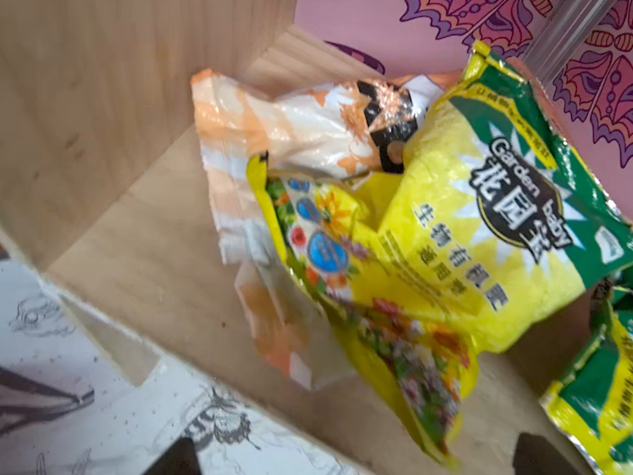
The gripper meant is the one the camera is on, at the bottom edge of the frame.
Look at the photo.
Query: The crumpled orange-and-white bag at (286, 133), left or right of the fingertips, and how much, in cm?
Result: 3.4 cm left
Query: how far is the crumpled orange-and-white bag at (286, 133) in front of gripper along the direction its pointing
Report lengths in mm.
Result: 113 mm
